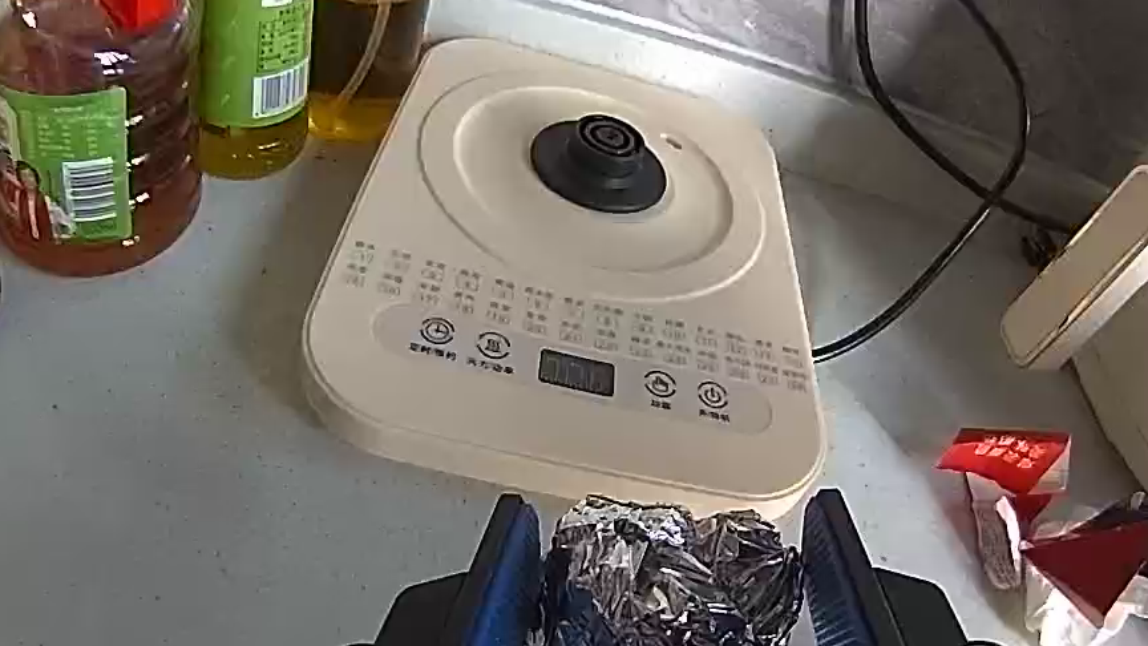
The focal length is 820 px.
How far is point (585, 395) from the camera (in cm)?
24.6
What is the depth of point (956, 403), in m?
0.350
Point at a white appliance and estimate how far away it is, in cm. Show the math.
Location: (558, 289)
Edges: (346, 224), (808, 342)
Size in pixels = √((808 - 346)² + (342 - 224)²) = 477 px
True size ≈ 16.8 cm
Distance from the camera = focal length × true size / size in pixels = 820 × 16.8 / 477 = 28.9 cm
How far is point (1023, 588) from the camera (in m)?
0.285
